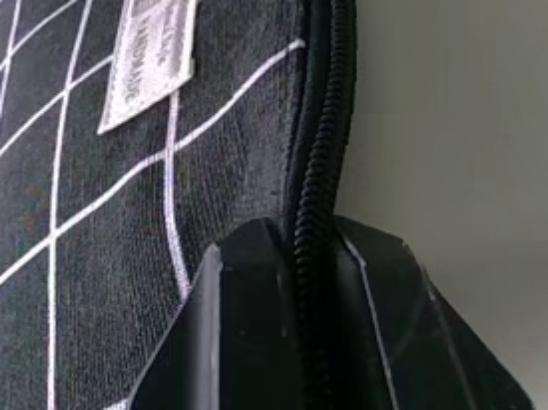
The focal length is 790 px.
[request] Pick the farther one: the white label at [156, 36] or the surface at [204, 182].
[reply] The white label at [156, 36]
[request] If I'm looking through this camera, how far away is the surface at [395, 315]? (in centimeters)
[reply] 7.3 cm
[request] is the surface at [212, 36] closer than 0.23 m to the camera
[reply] Yes
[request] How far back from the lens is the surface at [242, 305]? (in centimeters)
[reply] 7.2 cm
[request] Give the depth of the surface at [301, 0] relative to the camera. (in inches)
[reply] 5.1 in
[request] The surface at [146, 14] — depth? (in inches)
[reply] 6.7 in
